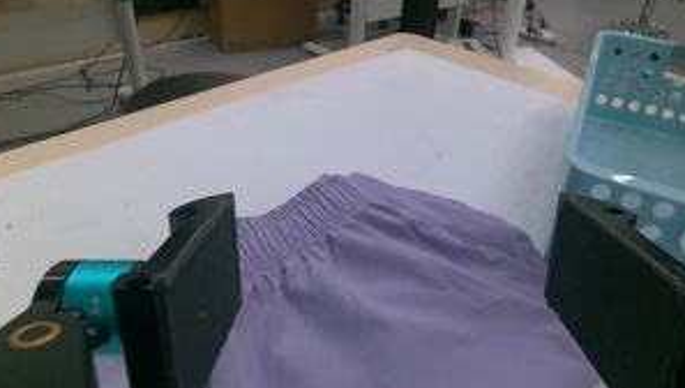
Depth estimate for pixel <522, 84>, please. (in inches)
It's roughly 23.3 inches from the lens.
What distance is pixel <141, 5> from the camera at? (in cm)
I'd say 245.5 centimetres.
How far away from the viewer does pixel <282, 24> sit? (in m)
The depth is 2.597 metres.
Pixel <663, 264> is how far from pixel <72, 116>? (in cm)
Best guess: 211.3 centimetres.
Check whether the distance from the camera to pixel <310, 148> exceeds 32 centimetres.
yes
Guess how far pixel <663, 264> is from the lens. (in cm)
Close to 7.3 centimetres.
